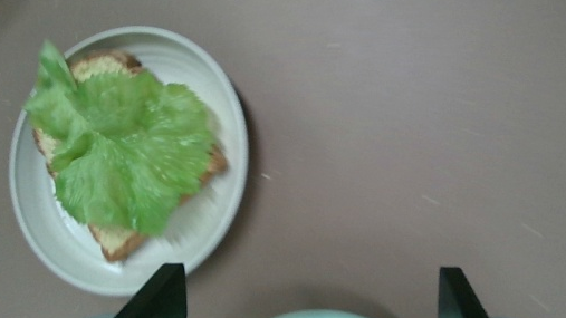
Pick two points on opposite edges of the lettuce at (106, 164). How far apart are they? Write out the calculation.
Physical size ≈ 11.3 cm
Edge pixels: (89, 223), (134, 75)
Size in pixels = √((134 − 89)² + (223 − 75)²) = 155 px
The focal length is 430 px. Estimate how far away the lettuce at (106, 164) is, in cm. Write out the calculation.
Distance = focal length × physical size ÷ size in pixels = 430 × 11.3 ÷ 155 = 31.3 cm
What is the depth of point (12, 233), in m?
0.367
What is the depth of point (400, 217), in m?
0.306
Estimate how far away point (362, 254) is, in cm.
30.7
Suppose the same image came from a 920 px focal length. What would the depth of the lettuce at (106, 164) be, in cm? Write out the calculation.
Distance = focal length × physical size ÷ size in pixels = 920 × 11.3 ÷ 155 = 67.1 cm
